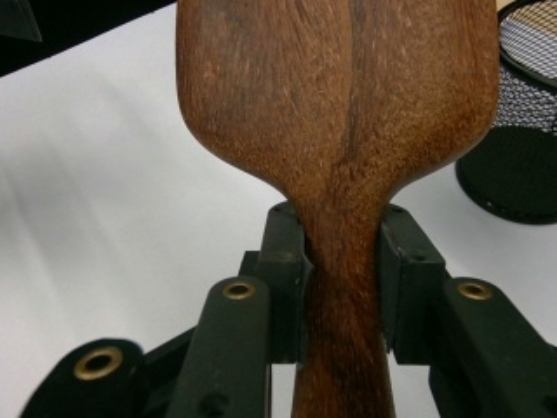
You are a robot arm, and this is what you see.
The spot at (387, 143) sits 7.1 centimeters from the camera.
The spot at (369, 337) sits 7.4 centimeters from the camera.
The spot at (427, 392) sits 17.8 centimeters from the camera.
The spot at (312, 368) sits 7.2 centimeters from the camera.
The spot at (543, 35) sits 19.3 centimeters from the camera.
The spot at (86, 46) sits 43.6 centimeters from the camera.
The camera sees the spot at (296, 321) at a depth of 6.9 centimeters.
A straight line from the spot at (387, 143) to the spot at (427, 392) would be 15.6 centimeters long.
